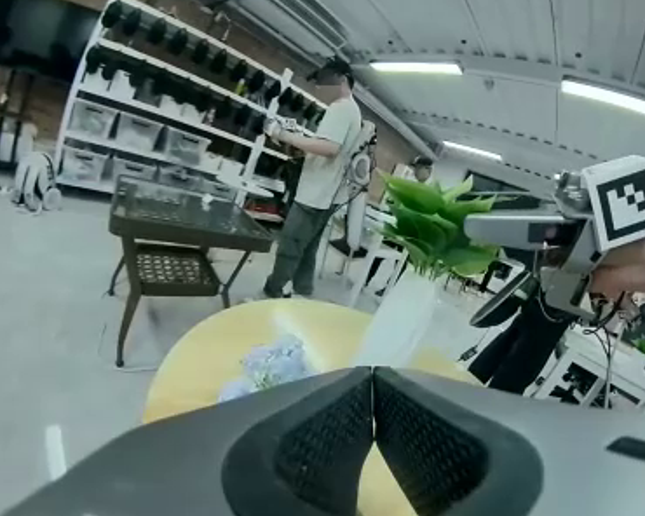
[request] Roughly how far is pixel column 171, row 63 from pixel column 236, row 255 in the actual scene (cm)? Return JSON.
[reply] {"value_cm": 200.8}
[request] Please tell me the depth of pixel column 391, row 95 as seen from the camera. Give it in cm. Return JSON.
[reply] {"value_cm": 420.2}
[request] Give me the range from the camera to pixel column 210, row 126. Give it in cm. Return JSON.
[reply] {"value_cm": 263.4}
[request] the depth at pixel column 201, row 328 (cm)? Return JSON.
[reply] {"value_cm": 39.8}
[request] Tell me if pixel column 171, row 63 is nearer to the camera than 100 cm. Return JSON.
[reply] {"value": false}
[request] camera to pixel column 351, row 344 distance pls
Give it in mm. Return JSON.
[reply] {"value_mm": 514}
